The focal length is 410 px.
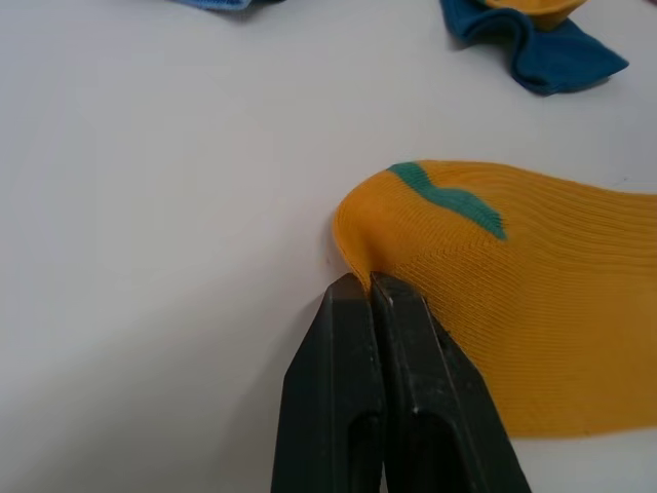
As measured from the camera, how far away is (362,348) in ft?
0.218

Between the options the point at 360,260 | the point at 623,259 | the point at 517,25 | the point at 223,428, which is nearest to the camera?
the point at 223,428

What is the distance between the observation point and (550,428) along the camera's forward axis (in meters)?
0.097

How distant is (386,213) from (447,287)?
24 mm

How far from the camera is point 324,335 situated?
70mm

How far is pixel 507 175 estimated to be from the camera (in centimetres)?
12.4

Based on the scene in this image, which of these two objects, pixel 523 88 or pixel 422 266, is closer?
pixel 422 266

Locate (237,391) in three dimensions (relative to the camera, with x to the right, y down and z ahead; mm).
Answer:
(-18, 30, 82)

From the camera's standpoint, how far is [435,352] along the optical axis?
66 millimetres

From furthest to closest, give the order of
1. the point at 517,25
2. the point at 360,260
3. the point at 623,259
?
the point at 517,25 → the point at 623,259 → the point at 360,260

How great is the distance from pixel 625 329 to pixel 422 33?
0.154m

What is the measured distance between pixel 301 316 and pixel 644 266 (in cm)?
10.9

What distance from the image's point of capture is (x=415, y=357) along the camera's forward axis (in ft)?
0.210

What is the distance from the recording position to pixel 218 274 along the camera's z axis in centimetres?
9.6

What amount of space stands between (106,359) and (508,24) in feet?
0.683

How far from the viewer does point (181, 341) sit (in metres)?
0.086

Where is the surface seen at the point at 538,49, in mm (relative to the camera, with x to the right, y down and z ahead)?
(103, -95, 196)

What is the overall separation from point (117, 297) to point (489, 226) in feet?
0.306

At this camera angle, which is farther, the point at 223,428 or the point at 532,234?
the point at 532,234

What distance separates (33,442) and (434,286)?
0.282 ft

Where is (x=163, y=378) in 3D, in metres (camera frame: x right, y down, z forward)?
(-0.033, 0.027, 0.081)

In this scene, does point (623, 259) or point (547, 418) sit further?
point (623, 259)

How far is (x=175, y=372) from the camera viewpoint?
82 mm
